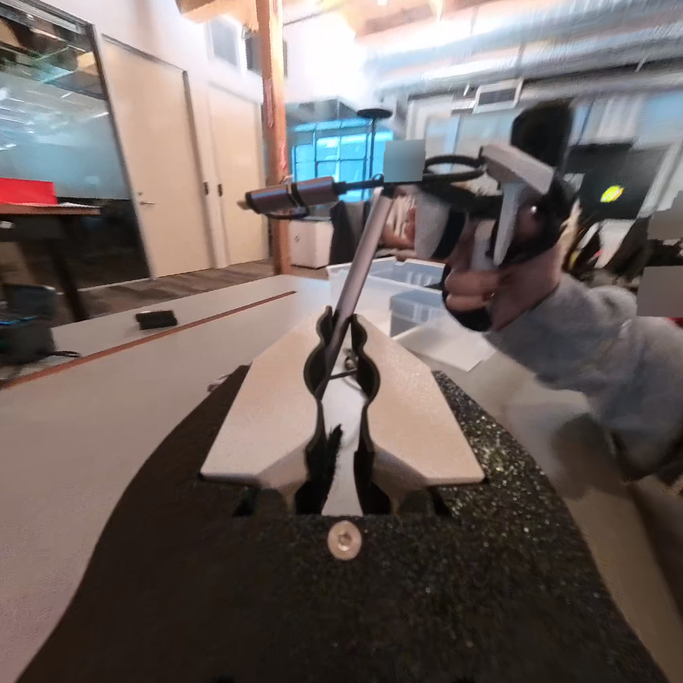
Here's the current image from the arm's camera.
How much is the distance from the small black block seen at x=155, y=319 to the tabletop seen at x=111, y=406 in m?
0.2

How far is the small black block seen at x=155, y=319 from where the picture was taken in m?
0.5

In this picture, how far from the camera is the wooden post seen at x=271, y=111 in m?
3.2

depth from camera for the tabletop seen at x=111, y=406
Answer in m.
0.3

Is distance camera to the spot at pixel x=342, y=212 smaller than 6 m?
Yes

Straight-line distance, the wooden post seen at x=271, y=111 to the hub seen at x=360, y=273 in m?
4.0

Judging from the image, how far is the spot at pixel x=342, y=212 from the spot at pixel x=44, y=440 in m?
2.3

